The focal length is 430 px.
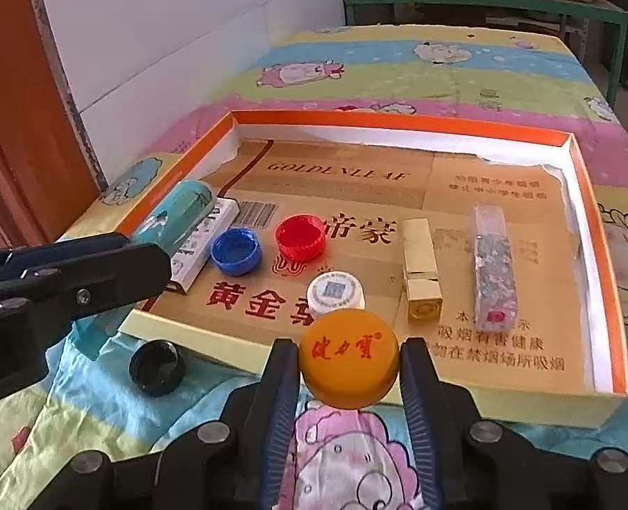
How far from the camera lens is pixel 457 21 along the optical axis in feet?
5.09

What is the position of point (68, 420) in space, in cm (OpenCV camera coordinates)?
(-13.7, 9.1, 19.5)

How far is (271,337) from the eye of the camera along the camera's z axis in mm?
221

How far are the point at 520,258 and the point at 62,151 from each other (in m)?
0.37

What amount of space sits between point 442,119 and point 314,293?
0.597ft

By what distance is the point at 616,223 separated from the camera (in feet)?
0.80

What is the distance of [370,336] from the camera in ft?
0.39

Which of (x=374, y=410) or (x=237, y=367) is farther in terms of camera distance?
(x=237, y=367)

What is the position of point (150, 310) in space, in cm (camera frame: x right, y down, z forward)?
(-10.0, 3.4, 24.6)

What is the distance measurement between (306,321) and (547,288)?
0.14 meters

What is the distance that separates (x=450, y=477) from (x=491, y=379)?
129mm

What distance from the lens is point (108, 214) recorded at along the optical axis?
33.5cm

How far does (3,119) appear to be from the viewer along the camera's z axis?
0.865ft

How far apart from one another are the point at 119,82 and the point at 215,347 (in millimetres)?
318

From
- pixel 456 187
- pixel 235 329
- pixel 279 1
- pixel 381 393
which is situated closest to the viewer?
pixel 381 393

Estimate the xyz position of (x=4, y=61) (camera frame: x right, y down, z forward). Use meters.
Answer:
(-0.253, -0.149, 0.248)

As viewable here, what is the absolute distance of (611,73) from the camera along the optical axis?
918 millimetres

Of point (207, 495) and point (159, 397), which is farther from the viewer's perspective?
point (159, 397)

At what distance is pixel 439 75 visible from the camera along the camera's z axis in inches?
18.31

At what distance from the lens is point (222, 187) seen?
0.32m

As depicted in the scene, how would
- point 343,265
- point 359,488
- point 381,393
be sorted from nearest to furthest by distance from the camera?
1. point 381,393
2. point 359,488
3. point 343,265

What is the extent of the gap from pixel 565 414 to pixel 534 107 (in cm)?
34.6

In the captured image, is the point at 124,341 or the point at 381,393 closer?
the point at 381,393
